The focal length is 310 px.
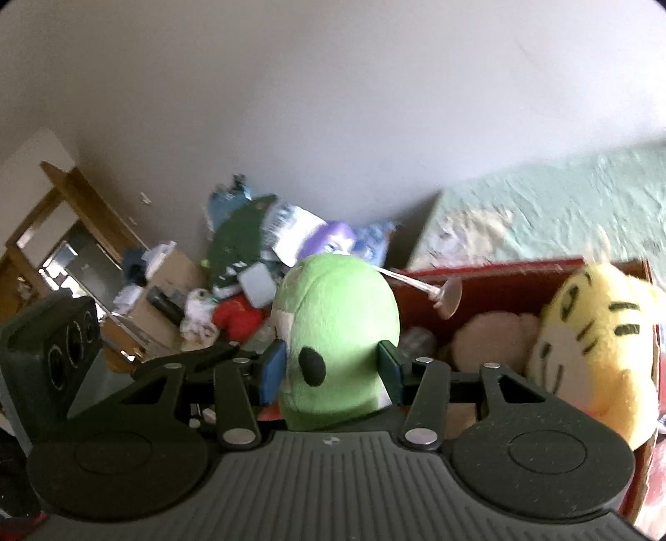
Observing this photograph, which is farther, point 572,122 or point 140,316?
point 140,316

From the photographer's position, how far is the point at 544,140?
42.4 cm

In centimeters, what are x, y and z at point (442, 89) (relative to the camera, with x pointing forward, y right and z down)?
(45.8, 18.5, -32.6)

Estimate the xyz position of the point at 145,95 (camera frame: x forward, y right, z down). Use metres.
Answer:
(0.800, -0.664, -0.618)

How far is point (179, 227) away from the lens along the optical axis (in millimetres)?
1442

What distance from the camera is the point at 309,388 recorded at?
14.2 cm

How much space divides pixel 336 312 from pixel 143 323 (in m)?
0.96

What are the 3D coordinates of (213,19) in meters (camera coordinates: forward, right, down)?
(0.502, -0.289, -0.595)

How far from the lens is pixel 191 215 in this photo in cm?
127.5

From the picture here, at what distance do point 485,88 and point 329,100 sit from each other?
0.32 meters

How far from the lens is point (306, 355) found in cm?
14.1

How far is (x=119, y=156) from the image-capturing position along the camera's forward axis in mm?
1209

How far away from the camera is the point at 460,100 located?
458 millimetres

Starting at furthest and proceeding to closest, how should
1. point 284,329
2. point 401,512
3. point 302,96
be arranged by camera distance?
point 302,96 → point 284,329 → point 401,512

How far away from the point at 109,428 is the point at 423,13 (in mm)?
586

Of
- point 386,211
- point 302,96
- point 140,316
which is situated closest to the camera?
point 302,96

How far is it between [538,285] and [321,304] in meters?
0.16

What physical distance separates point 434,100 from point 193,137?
0.76 m

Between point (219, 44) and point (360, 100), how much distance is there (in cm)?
38.7

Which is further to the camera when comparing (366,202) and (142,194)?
(142,194)

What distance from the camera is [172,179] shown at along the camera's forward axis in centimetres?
112.1

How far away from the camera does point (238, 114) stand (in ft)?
2.34

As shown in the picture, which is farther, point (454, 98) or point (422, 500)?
point (454, 98)
